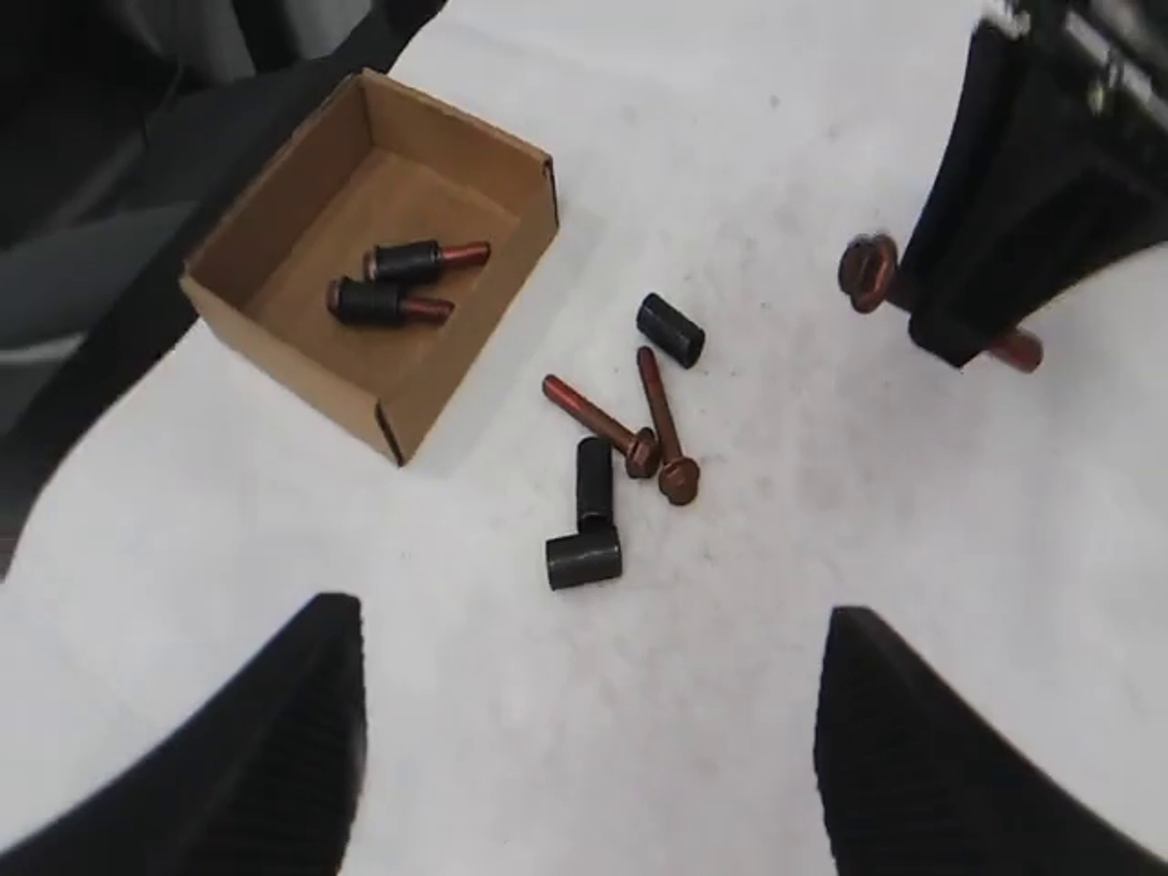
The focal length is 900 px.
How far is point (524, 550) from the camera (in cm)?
37.3
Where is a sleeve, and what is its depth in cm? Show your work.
Pixel: (670, 333)
Opposite edges: (639, 307), (700, 354)
Size in pixels = √((700 − 639)² + (354 − 307)²) = 77 px
Actual size ≈ 3.5 cm
Distance = focal length × actual size ÷ size in pixels = 900 × 3.5 ÷ 77 = 40.9 cm
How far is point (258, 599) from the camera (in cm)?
37.9
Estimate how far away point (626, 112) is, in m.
0.522
